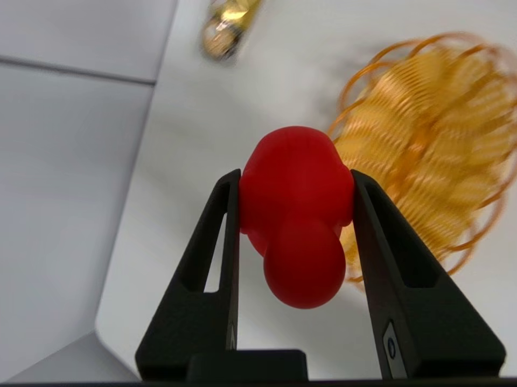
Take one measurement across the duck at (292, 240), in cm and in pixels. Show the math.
Actual size ≈ 5.5 cm
Opposite edges: (288, 305), (301, 126)
Size in pixels = sqrt((301 - 288)^2 + (305 - 126)^2) = 179 px
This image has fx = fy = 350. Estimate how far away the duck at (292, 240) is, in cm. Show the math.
Distance from the camera = focal length * actual size / size in pixels = 350 * 5.5 / 179 = 10.8 cm
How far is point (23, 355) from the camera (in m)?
0.42
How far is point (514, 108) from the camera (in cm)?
21.7
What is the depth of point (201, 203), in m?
0.38
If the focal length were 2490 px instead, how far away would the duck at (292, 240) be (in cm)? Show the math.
Distance from the camera = focal length * actual size / size in pixels = 2490 * 5.5 / 179 = 76.5 cm
